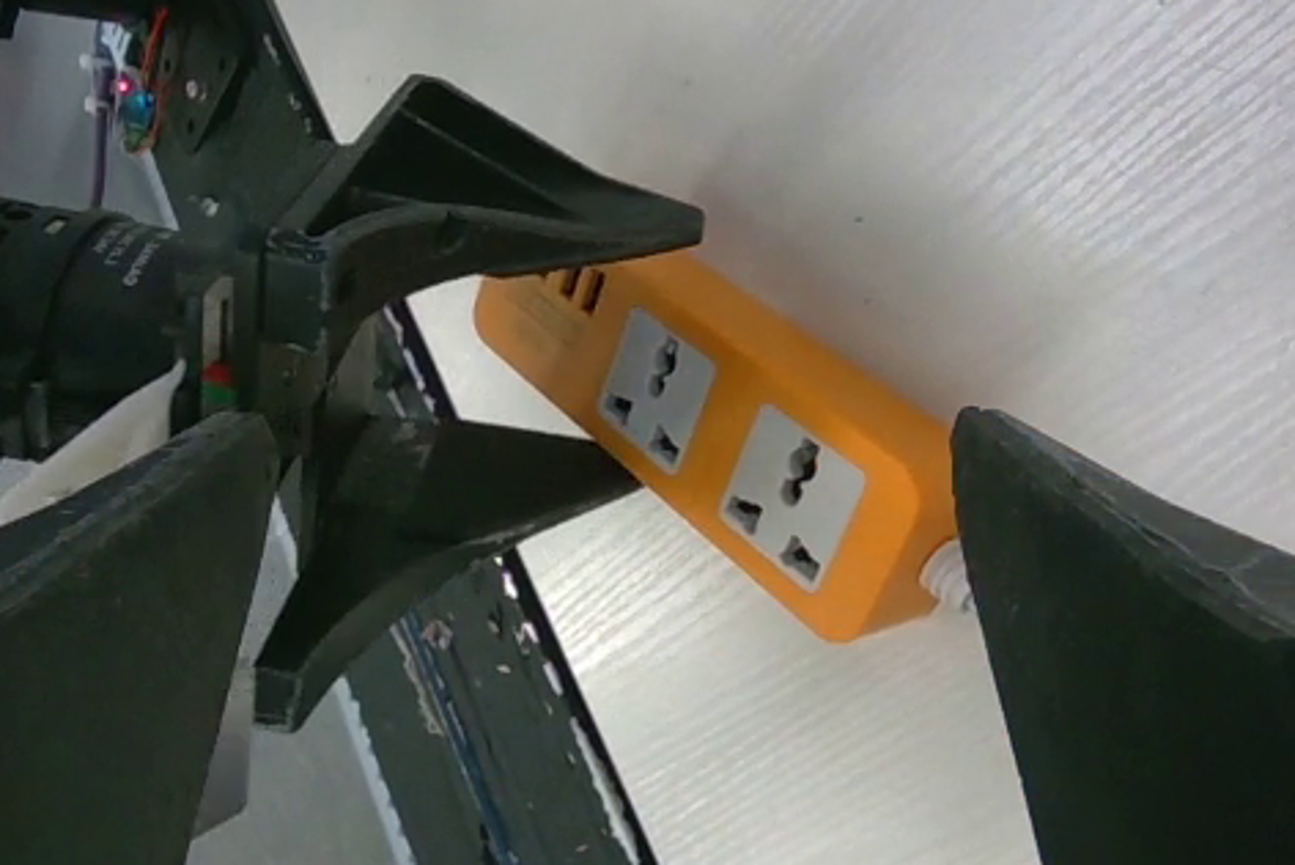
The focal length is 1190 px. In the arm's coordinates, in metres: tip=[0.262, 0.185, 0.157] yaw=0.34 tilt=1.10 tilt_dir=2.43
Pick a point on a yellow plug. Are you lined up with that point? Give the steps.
Yellow plug: at (780, 446)
Going straight down, the gripper lands at: (1094, 376)
Offset right in the image ≈ -0.064 m
Offset up in the image ≈ -0.018 m
Image right, in the arm's axes = (cos(yaw), sin(yaw)) = (cos(0.34), sin(0.34)) = (0.943, 0.333)
Image up, in the arm's axes = (-sin(yaw), cos(yaw)) = (-0.333, 0.943)
Move = offset right × image right + offset up × image up = -0.064 × (0.943, 0.333) + (-0.018) × (-0.333, 0.943) = (-0.054, -0.038) m
Target = tip + move = (0.262, 0.185) + (-0.054, -0.038) = (0.208, 0.147) m
Distance to move = √((-0.054)² + (-0.038)²) = 0.066 m
Lined up (within 0.02 m)? 0.066 ≥ 0.02, so no
